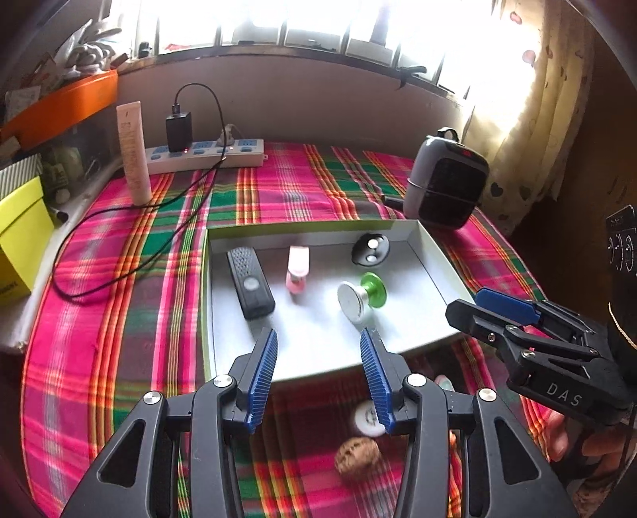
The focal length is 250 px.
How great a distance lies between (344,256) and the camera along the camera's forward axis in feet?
0.862

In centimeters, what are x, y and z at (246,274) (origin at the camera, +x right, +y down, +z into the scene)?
(-5.9, 0.3, 19.8)

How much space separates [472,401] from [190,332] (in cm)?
19.5

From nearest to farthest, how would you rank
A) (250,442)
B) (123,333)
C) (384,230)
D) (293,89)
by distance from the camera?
(250,442)
(123,333)
(384,230)
(293,89)

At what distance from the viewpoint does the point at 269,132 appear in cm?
48.8

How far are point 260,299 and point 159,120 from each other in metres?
0.501

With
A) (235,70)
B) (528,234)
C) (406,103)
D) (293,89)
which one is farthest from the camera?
(528,234)

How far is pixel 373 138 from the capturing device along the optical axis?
1.820 ft

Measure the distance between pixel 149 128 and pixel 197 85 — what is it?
14.4 cm

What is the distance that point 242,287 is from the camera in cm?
18.9

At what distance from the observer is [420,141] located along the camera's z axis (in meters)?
0.586

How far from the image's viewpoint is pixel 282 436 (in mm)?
141

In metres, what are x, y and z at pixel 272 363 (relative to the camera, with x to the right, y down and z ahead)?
(-0.021, 0.042, 0.104)

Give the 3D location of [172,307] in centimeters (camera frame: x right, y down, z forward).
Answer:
(-13.0, 3.3, 19.0)

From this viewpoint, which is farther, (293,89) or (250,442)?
(293,89)

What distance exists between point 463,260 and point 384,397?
30.1 centimetres

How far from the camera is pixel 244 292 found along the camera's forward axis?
18.6 cm

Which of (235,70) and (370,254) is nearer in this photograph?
(370,254)

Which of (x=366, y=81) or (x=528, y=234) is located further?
(x=528, y=234)

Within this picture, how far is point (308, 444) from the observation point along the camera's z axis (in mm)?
140

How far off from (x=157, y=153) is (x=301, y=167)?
266 millimetres

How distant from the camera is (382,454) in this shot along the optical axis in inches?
5.50

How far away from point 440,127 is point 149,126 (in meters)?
0.757
